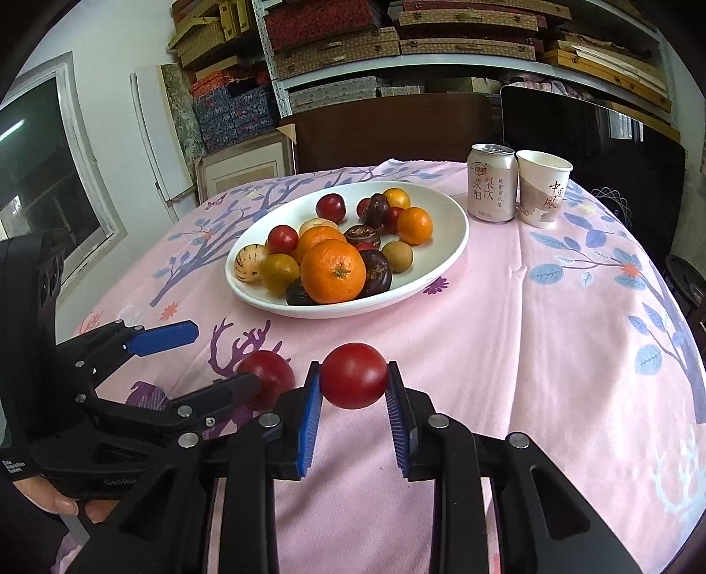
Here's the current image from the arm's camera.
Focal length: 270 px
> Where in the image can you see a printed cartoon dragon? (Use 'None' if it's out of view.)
None
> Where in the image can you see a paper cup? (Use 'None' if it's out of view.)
(543, 194)
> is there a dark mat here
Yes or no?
no
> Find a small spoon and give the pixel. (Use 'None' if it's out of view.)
None
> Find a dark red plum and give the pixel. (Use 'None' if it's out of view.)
(267, 382)
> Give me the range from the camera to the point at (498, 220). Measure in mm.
286 mm
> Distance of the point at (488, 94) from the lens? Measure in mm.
712 mm
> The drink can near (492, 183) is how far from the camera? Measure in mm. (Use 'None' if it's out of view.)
259 mm
